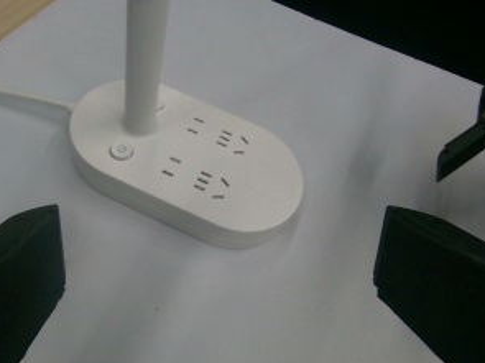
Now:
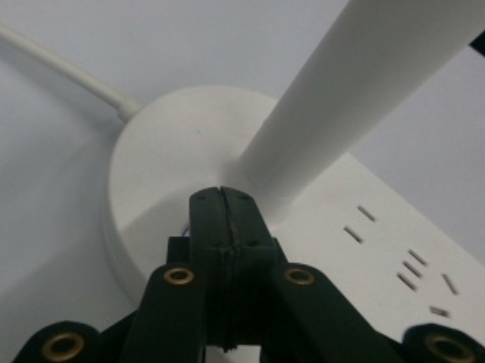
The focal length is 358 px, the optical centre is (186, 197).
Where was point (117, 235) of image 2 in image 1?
[84, 160]
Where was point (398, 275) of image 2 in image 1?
[216, 142]
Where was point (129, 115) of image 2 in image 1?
[71, 110]
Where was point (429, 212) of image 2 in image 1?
[256, 114]
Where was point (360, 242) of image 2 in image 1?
[196, 133]
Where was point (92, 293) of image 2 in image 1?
[80, 195]
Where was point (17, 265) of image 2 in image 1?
[41, 192]
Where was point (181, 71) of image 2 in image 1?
[95, 79]
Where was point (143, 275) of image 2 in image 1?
[96, 169]
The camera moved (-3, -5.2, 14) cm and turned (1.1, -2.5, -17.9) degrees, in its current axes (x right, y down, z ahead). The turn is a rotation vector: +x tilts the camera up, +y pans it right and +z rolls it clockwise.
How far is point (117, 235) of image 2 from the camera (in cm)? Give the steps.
Match in image 1: (84, 160)
Lens distortion: small
With the camera's turn undone = (84, 160) rotated by (-1.1, 2.5, 17.9) degrees = (116, 140)
Parallax in y = 140 - 235 = -95 px
Pixels from centre = 140 - 197 = -57 px
Depth = (focal length · move down - pixels from centre · move ahead) / parallax = (358 · (-5.2) - (-57) · 14) / (-95) = (-1861.6 - (-798)) / (-95) = -1063.6 / (-95) = 11.2 cm
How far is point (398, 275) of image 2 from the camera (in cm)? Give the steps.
Match in image 1: (216, 142)
Lens distortion: small
With the camera's turn undone = (216, 142) rotated by (-1.1, 2.5, 17.9) degrees = (246, 163)
Parallax in x = 246 - 398 = -152 px
Pixels from centre = 246 - 186 = 60 px
Depth = (focal length · move right - pixels from centre · move ahead) / parallax = (358 · (-3) - 60 · 14) / (-152) = (-1074 - 840) / (-152) = -1914 / (-152) = 12.6 cm
